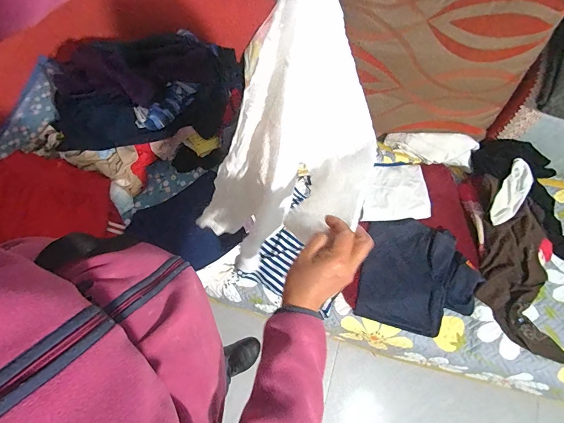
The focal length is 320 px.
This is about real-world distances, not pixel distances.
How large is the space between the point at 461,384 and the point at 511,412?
0.182m

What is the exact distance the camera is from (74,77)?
96.6cm

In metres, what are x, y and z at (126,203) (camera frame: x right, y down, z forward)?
(-0.492, -0.026, 1.020)

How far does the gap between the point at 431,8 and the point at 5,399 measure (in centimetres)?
113.7

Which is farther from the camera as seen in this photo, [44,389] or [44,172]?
[44,172]

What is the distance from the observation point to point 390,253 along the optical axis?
1.029 metres

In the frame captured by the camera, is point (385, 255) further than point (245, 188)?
Yes

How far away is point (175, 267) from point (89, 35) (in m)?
1.105

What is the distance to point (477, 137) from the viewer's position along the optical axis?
1.079m

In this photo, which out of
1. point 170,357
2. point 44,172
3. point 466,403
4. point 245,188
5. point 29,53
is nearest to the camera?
point 170,357

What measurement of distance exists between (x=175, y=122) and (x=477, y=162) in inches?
39.28

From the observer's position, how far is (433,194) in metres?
1.051

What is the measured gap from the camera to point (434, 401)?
1371 millimetres

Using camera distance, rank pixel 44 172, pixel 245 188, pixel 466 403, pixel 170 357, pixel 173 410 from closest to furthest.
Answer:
pixel 173 410, pixel 170 357, pixel 245 188, pixel 44 172, pixel 466 403

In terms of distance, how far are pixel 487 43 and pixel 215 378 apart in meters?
1.066

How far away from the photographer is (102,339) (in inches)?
9.10

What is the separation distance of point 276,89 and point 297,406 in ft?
1.230

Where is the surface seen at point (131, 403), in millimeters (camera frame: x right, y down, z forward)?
(-104, 133, 224)

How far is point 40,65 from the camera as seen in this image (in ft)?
3.673

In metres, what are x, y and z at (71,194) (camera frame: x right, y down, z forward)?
(-0.614, -0.049, 0.944)

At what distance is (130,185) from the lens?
1.011 meters

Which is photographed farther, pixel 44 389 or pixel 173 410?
pixel 173 410

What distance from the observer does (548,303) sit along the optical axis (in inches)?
37.22
